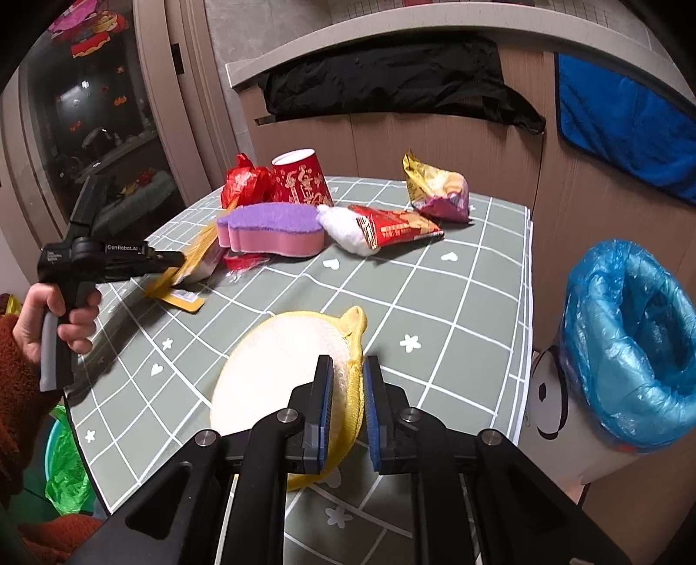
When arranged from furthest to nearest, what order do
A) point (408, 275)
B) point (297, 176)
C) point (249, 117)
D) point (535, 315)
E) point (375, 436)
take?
1. point (249, 117)
2. point (535, 315)
3. point (297, 176)
4. point (408, 275)
5. point (375, 436)

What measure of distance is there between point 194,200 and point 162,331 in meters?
0.793

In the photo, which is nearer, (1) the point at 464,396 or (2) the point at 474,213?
(1) the point at 464,396

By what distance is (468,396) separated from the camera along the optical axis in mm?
138

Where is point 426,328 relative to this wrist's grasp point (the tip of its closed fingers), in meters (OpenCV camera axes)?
(0.053, -0.014, 0.046)

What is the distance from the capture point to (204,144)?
0.747 metres

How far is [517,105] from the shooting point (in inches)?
11.18

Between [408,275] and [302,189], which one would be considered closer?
[408,275]

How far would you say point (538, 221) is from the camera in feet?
1.296

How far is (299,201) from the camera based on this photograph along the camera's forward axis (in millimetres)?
277

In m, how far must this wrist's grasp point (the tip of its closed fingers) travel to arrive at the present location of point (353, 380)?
0.014

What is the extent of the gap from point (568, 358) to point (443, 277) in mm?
150

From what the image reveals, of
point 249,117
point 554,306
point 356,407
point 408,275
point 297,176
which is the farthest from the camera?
point 249,117

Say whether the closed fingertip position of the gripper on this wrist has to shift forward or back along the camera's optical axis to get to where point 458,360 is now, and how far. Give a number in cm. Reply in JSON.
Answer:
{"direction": "forward", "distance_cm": 2.5}

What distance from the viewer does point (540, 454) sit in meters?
0.230

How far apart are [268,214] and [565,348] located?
318 millimetres

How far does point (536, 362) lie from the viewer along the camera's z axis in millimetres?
281

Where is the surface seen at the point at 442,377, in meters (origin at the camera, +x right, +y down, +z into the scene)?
(0.057, 0.050, 0.148)

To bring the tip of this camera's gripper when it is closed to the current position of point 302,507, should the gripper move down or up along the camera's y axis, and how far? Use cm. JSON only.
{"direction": "down", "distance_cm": 7.4}

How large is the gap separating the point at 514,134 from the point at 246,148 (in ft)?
2.866

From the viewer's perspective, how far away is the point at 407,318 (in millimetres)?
184

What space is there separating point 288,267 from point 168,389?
0.508ft

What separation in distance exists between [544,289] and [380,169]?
0.465 m

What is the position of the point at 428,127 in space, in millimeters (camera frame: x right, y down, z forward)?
(161, -330, 438)

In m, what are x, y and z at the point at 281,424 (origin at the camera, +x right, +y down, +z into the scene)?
(-0.020, 0.040, 0.073)

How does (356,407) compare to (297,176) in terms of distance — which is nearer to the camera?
(356,407)

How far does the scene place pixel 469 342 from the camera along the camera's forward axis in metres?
0.162
